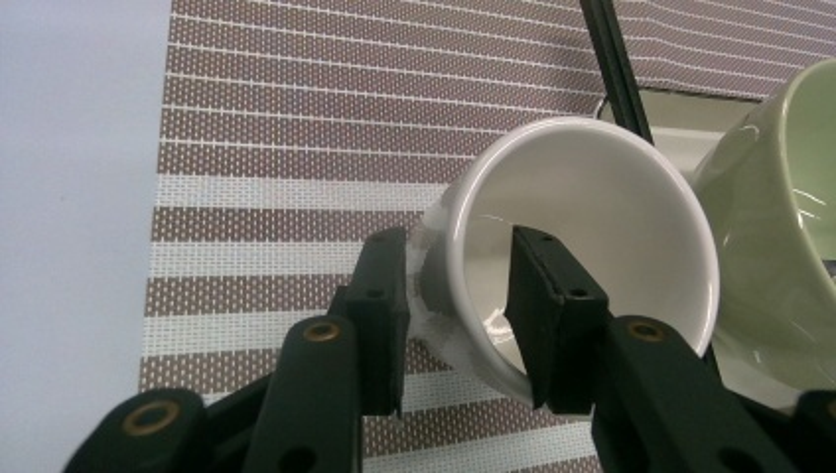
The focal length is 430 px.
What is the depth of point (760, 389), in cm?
17.5
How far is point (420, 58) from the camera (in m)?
0.18
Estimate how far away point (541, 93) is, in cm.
19.2
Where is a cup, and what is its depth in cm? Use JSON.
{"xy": [764, 182], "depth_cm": 12.3}
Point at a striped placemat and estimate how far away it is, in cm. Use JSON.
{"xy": [338, 101], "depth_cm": 16.1}
